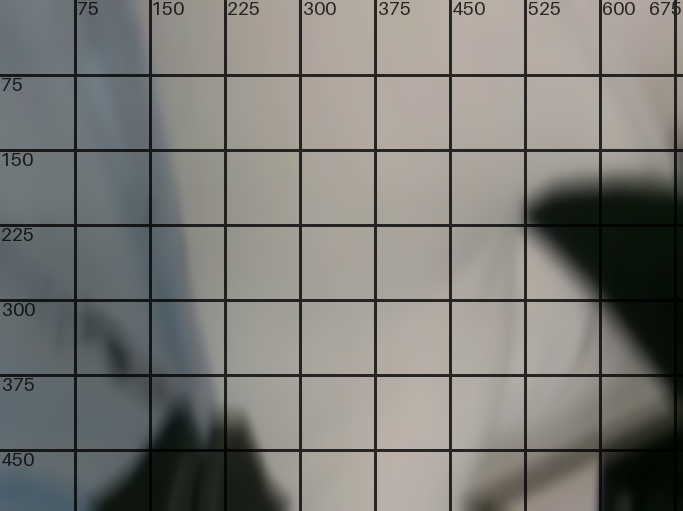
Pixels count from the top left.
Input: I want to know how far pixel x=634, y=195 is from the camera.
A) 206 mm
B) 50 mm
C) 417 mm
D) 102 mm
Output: A
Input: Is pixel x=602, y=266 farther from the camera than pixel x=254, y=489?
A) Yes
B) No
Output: A
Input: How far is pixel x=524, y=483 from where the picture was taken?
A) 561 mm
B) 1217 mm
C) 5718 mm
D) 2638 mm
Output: A
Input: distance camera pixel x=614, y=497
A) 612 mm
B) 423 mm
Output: A
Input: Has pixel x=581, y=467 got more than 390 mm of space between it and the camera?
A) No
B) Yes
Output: B
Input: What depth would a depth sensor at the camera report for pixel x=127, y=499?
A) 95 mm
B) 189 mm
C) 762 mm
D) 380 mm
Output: A
